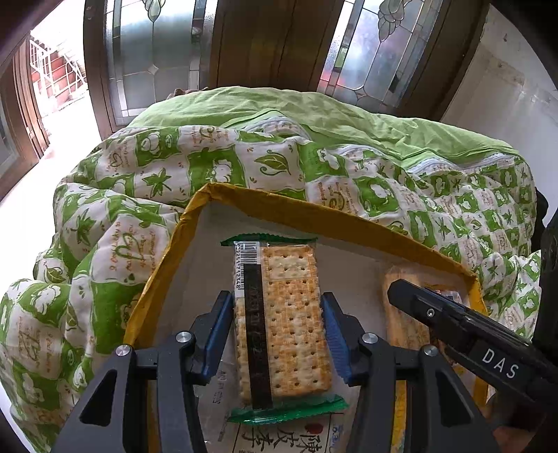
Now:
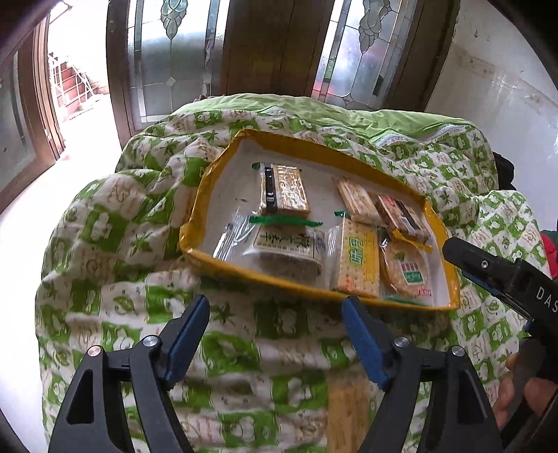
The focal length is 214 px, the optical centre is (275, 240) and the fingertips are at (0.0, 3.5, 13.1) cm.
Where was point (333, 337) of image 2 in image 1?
out of view
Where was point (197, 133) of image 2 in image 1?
[139, 175]
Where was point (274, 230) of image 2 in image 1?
[265, 429]
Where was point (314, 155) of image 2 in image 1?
[342, 231]
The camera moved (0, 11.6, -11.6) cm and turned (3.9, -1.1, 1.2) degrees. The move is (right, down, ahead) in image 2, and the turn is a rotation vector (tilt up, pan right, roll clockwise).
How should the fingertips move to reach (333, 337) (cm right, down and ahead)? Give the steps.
Match in image 1: out of view, so can't triangulate
Depth by eye: about 16.3 cm
Right of the camera: about 4.8 cm
Down from the camera: about 8.2 cm
From the fingertips = (right, down, depth) - fingertips = (4.8, 8.2, 16.3) - (0.0, 3.5, 13.1) = (4.8, 4.7, 3.2) cm
Is that point where the fingertips would close? no
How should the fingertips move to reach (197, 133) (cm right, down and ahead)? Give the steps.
Match in image 1: (139, 175)
Lens distortion: too large to triangulate
Depth by eye: about 27.2 cm
Right of the camera: about -11.6 cm
Down from the camera: about -15.9 cm
From the fingertips = (right, down, depth) - fingertips = (-11.6, -15.9, 27.2) - (0.0, 3.5, 13.1) = (-11.6, -19.4, 14.1) cm
Is that point where the fingertips would close? no
